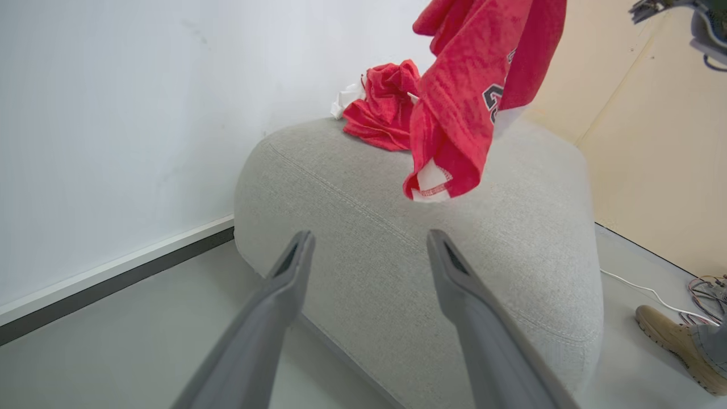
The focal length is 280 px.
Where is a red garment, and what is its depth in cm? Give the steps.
Position in the image: (377, 115)
Endpoints: (374, 145), (386, 64)
Apparent size = √((386 − 374)² + (145 − 64)²) = 82 px
Physical size ≈ 11.7 cm
Depth = focal length × physical size / apparent size = 280 × 11.7 / 82 = 40.0 cm
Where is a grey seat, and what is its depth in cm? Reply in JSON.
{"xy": [319, 183], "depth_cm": 37.6}
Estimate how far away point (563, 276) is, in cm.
32.0
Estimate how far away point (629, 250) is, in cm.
127.9
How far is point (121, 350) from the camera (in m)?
0.436
